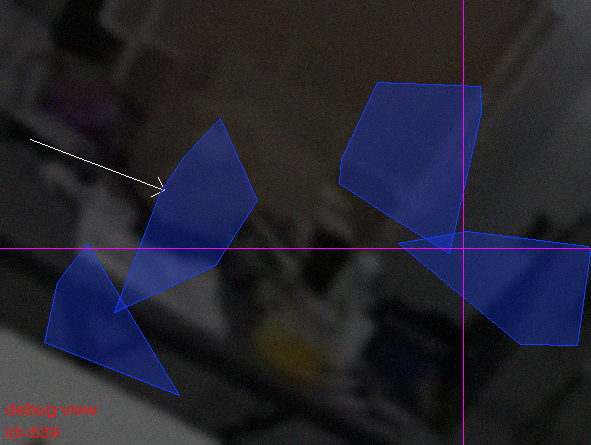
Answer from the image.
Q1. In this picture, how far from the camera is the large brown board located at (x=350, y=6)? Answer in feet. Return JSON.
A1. {"estimate_ft": 12.0}

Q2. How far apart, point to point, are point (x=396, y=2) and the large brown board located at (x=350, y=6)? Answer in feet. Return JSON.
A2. {"estimate_ft": 0.5}

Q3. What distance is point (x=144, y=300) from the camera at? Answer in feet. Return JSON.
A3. {"estimate_ft": 4.5}

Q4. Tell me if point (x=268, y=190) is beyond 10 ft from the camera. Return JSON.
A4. {"estimate": false}

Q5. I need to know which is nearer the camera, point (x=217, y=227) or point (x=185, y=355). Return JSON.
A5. {"estimate": "point (x=185, y=355)"}

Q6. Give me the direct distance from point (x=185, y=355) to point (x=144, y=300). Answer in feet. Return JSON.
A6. {"estimate_ft": 0.3}

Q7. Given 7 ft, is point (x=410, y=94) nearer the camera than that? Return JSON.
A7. {"estimate": false}

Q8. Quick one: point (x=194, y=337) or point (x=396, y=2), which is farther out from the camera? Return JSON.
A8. {"estimate": "point (x=396, y=2)"}

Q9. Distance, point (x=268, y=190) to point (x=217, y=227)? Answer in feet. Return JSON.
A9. {"estimate_ft": 0.4}

